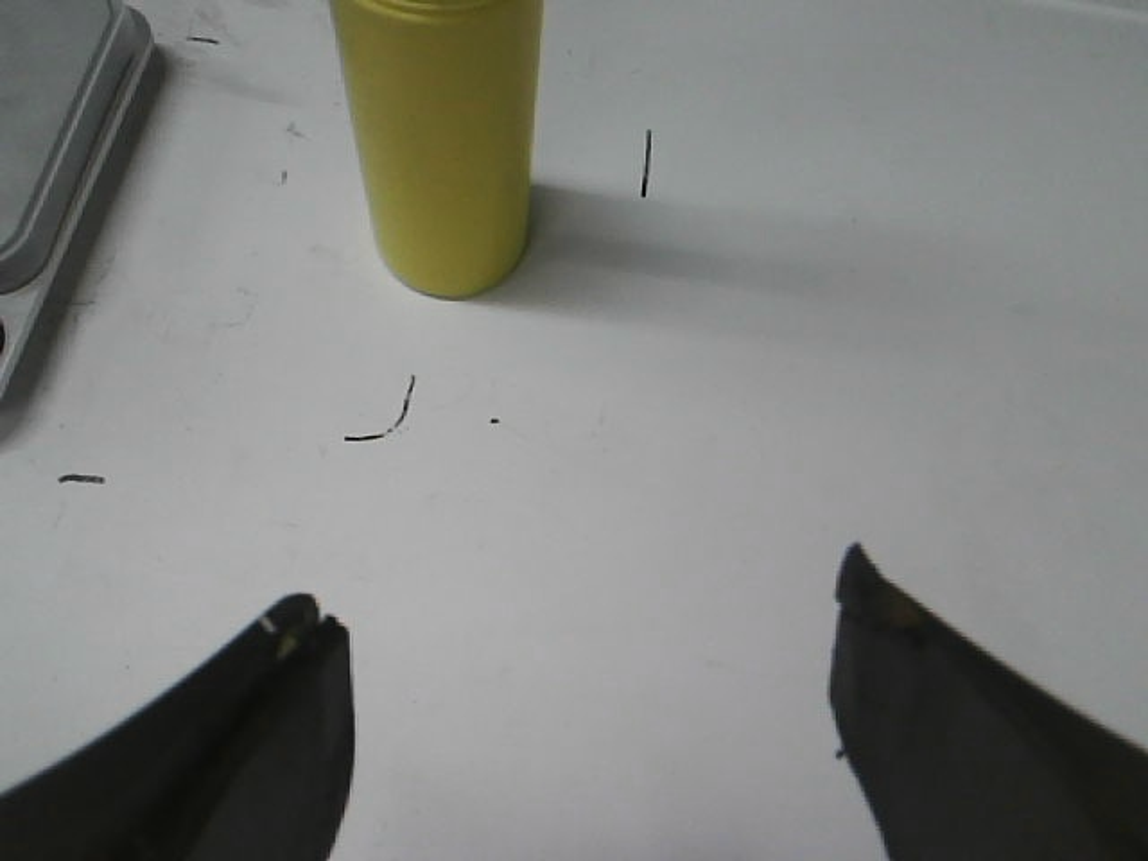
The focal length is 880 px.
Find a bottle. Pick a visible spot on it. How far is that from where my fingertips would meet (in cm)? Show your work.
Where the fingertips would meet: at (591, 652), depth ≈ 11.7 cm
Bottle: at (440, 72), depth ≈ 25.4 cm
Forward = object depth − fingertip depth = 25.4 − 11.7 = 13.7 cm
Right of the fingertips ≈ -4.0 cm
Down from the fingertips ≈ -12.8 cm
Distance = √(forward² + right² + down²) = √(13.7² + (-4.0)² + (-12.8)²) = 19.2 cm
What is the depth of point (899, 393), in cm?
36.3
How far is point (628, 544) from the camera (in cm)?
32.7
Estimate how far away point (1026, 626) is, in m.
0.326
